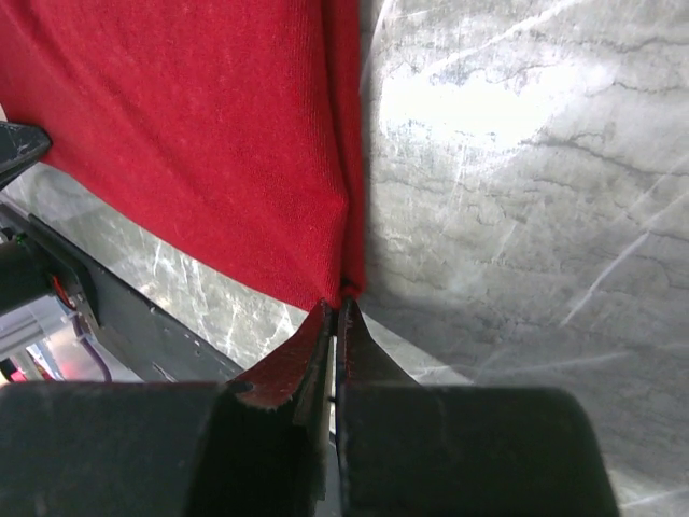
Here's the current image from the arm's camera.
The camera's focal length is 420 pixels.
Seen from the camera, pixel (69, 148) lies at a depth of 25 cm.
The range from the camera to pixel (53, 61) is 20 cm.
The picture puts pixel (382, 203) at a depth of 13 cm.
